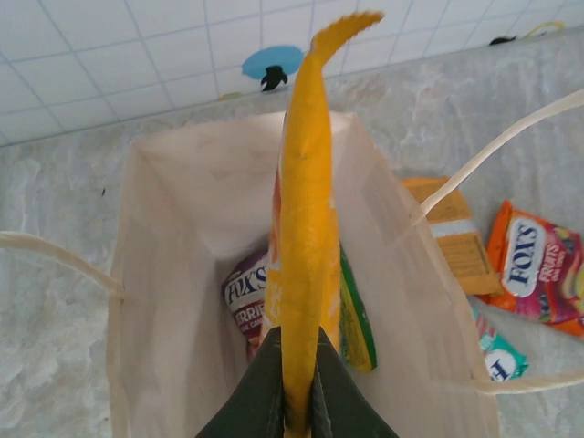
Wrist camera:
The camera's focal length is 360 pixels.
depth from camera for pixel (376,373)
I need it in millimeters. Roughly is fine. Reply in plain English. 274 mm from the camera.
distance pixel (69,307) and pixel (138,172)
I need it in millimeters. Roughly is fine. Reply in plain English. approx 307 mm
Estimate the camera's range to pixel (80,214). I need it in millimeters. Roughly is fine. Reply in plain English. Somewhere near 444 mm.
Estimate the distance from the camera to pixel (180,57). I need it in millimeters. Roughly is fine. Reply in plain English. About 451 mm.
